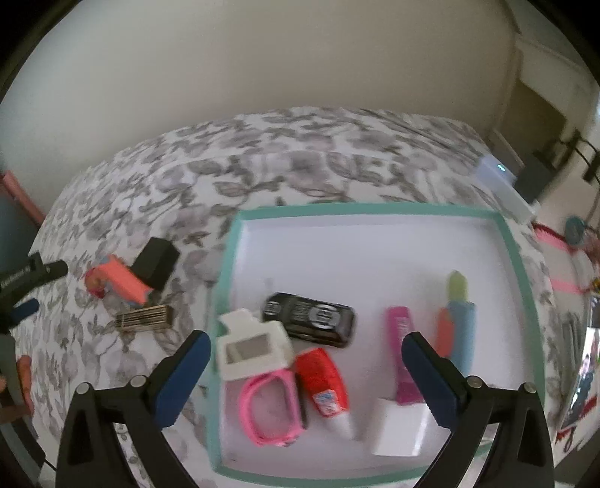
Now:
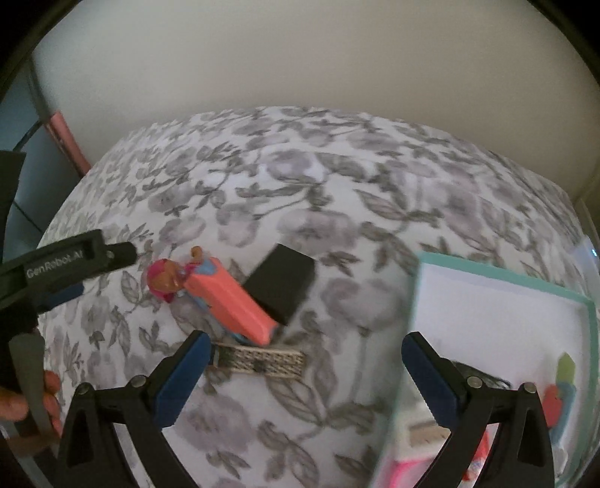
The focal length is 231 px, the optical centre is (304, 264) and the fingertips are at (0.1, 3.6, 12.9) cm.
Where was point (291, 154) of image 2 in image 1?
[172, 170]
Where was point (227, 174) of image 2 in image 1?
[132, 198]
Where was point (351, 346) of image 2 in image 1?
[201, 296]
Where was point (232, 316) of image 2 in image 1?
[124, 290]
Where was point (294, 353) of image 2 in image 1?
[160, 306]
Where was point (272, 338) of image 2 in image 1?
[153, 301]
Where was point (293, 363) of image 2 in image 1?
[160, 312]
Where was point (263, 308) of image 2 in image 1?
[142, 280]
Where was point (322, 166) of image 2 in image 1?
[192, 173]
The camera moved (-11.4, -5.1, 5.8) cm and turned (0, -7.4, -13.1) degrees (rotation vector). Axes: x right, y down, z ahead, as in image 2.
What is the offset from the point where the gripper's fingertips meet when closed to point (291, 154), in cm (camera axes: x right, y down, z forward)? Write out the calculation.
Same point in image 1: (172, 170)
Lens distortion: too large to triangulate
Depth by eye ~ 27.1 cm
Right of the camera ~ -1.7 cm
Down from the camera ~ -14.1 cm
Offset = (right, down, depth) - fingertips = (-1.7, -14.1, 27.1) - (0.1, 3.6, 12.9) = (-1.8, -17.7, 14.2) cm
Is that point where the fingertips would close? no
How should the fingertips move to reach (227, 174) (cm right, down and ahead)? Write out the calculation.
Same point in image 1: (132, 198)
Lens distortion: too large to triangulate
Depth by eye ~ 26.4 cm
Right of the camera ~ -9.7 cm
Down from the camera ~ -11.4 cm
Offset = (right, down, depth) - fingertips = (-9.7, -11.4, 26.4) - (0.1, 3.6, 12.9) = (-9.8, -15.0, 13.5) cm
Is that point where the fingertips would close? no
